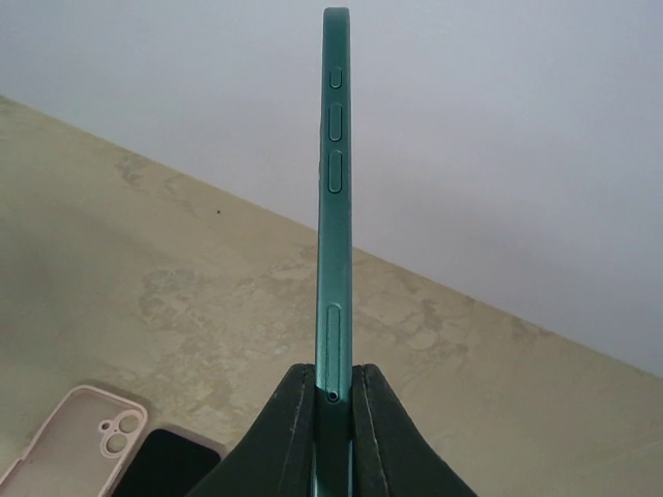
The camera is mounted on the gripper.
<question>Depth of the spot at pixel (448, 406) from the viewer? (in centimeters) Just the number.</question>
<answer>43.9</answer>
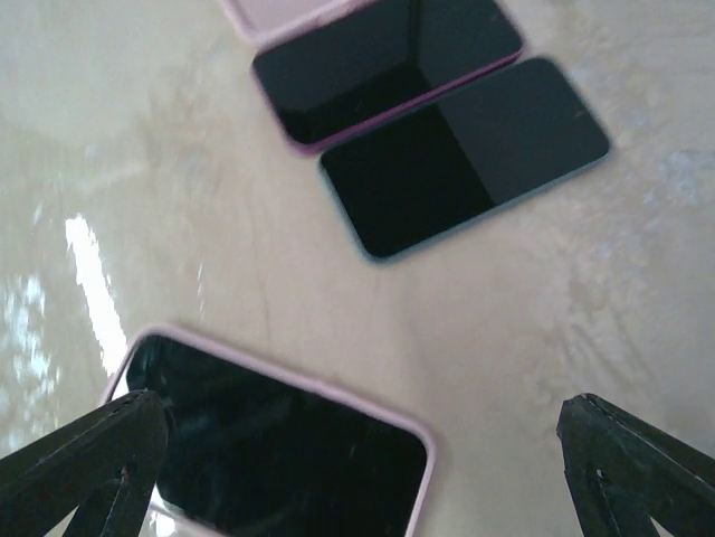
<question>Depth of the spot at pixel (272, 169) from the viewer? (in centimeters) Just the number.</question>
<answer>23.9</answer>
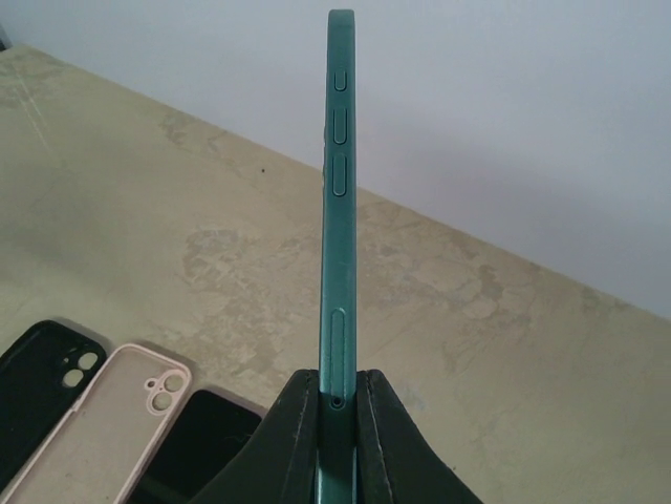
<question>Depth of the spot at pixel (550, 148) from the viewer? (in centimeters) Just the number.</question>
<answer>39.8</answer>
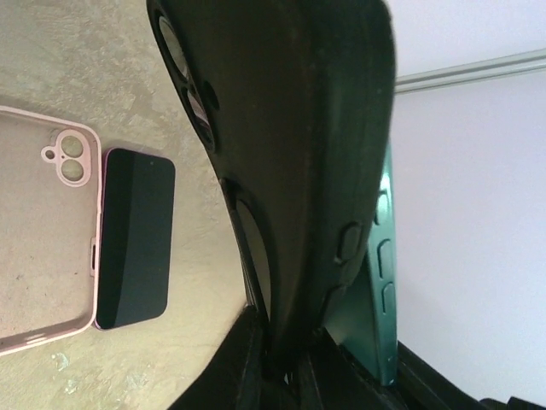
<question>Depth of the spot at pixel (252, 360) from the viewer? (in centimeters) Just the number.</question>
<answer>6.6</answer>
